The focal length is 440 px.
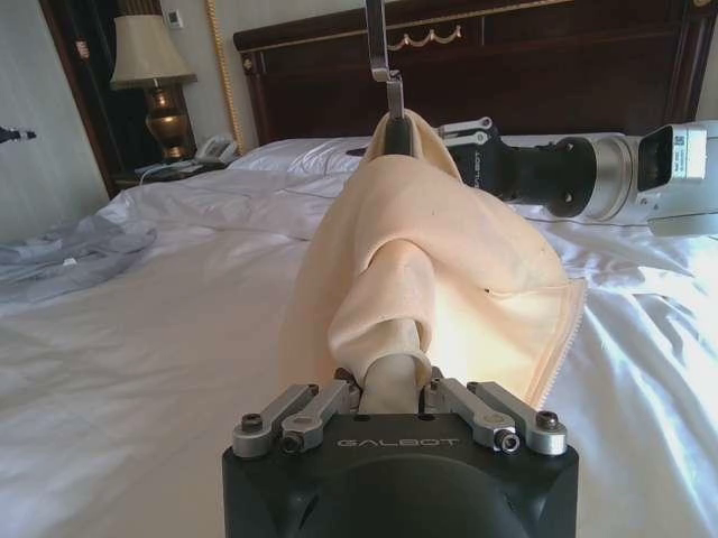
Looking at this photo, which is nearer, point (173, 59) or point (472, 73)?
point (472, 73)

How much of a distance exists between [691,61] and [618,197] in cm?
145.7

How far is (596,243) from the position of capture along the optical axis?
0.81 metres

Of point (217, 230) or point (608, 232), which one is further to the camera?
point (217, 230)

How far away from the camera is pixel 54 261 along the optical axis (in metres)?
1.01

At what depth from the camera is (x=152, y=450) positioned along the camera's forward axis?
1.674 feet

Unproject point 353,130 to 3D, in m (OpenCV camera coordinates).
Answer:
(-0.036, -0.685, 2.092)

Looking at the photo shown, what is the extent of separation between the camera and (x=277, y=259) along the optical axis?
37.72 inches

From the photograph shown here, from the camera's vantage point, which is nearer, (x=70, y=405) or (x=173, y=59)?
(x=70, y=405)

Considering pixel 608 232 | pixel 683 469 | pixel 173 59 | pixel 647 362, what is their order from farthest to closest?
pixel 173 59
pixel 608 232
pixel 647 362
pixel 683 469

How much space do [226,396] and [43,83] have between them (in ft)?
11.41

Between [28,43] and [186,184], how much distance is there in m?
2.43

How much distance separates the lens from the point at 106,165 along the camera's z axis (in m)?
3.35

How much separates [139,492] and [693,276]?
2.639 feet

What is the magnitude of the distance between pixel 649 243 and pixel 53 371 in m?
0.99

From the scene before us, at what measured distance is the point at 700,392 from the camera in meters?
0.50

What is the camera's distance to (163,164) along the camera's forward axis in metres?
2.40

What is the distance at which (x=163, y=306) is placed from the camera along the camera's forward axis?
0.82 meters

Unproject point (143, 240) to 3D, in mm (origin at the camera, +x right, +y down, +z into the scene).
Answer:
(-544, -86, 1094)

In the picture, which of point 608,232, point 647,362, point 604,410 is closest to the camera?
point 604,410

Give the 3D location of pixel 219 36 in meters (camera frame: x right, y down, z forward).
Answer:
(-0.747, -1.254, 2.302)

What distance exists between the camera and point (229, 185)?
5.012ft

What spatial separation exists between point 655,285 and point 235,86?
7.553 feet
